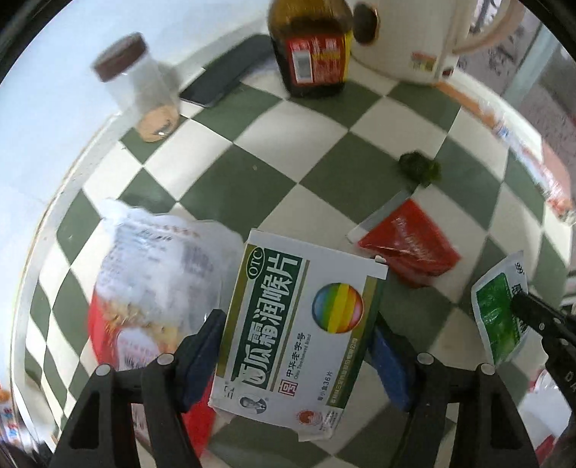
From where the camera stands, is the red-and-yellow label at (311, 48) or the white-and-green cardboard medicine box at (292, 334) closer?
the white-and-green cardboard medicine box
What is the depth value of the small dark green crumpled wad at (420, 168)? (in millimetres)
approx. 187 millimetres
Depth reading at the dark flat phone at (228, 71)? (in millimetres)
approx. 275 millimetres
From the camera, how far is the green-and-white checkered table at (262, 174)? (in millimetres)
approx. 212 millimetres
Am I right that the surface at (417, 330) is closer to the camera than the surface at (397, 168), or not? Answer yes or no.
yes
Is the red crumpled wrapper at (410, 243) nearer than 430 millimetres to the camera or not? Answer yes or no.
yes
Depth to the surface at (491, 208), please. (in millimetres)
approx. 172 millimetres
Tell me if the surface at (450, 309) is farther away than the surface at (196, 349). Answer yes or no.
yes
